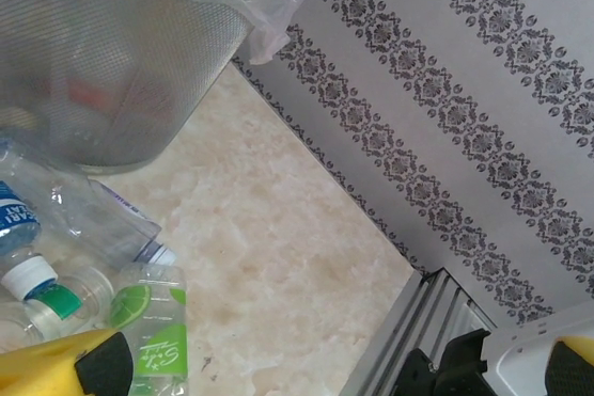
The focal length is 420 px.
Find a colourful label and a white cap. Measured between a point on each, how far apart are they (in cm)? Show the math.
Colourful label: pixel (165, 352), depth ≈ 32.1 cm
White cap: pixel (32, 272), depth ≈ 31.0 cm
Difference across the image ≈ 11.4 cm
Depth difference = 32.1 − 31.0 = 1.1 cm
Total distance = √(difference across the image² + depth difference²) = √(11.4² + 1.1²) = 11.5 cm
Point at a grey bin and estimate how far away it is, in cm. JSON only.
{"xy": [110, 59], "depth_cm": 33.0}
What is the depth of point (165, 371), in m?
0.31
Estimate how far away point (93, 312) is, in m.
0.33
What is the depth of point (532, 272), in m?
0.69
